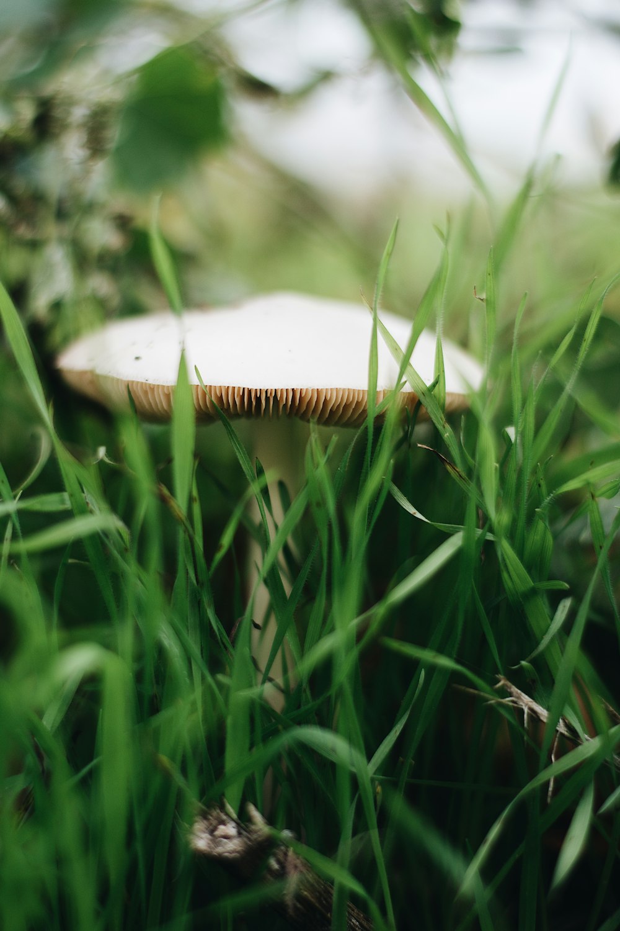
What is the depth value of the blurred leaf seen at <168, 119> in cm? 25.5
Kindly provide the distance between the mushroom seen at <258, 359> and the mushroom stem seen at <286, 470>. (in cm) 4.9
